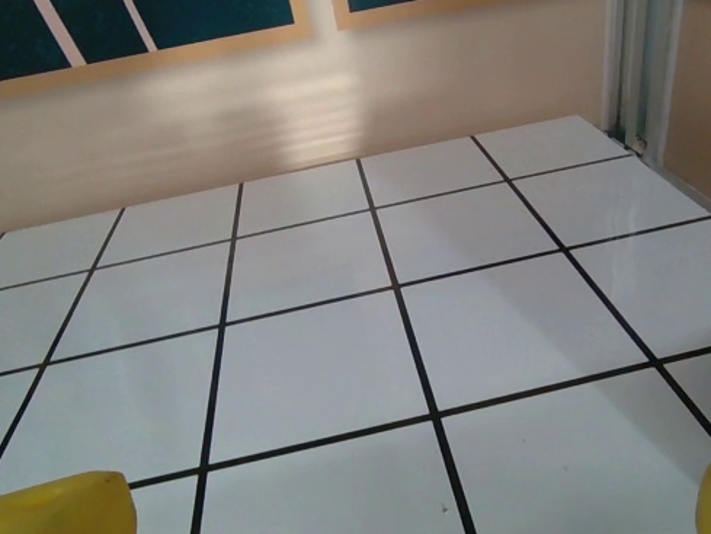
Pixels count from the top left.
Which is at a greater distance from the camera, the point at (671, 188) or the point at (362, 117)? the point at (362, 117)
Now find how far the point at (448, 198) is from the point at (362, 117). ~12.8 cm
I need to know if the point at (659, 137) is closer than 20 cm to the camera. no
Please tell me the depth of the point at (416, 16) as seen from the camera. ~45.2 cm
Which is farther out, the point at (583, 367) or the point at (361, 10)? the point at (361, 10)
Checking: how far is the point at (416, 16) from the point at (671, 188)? ~23.2 cm
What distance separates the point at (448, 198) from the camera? ~40.4 cm
